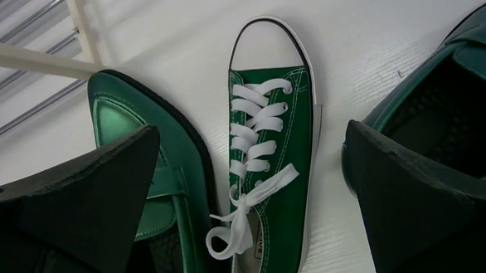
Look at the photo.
> Viewing this photo on a small screen that starts at the top and scrolls down, which of the dark green loafer near (177, 197) or the green canvas sneaker near (274, 107) comes into view first?
the green canvas sneaker
> Suppose a haze effect is added that grows stronger toward the bottom of the picture; which of the green canvas sneaker near (274, 107) or the dark green loafer near (177, 197) looks hazier?
the dark green loafer
> If the green canvas sneaker near (274, 107) and the dark green loafer near (177, 197) swapped places, on which side of the green canvas sneaker near (274, 107) would the dark green loafer near (177, 197) then be in the image, left or right?
right
> Is the green canvas sneaker near (274, 107) the wrong answer to 'which is more to the right in this image, the green canvas sneaker near (274, 107) or the dark green loafer near (177, 197)?'
no
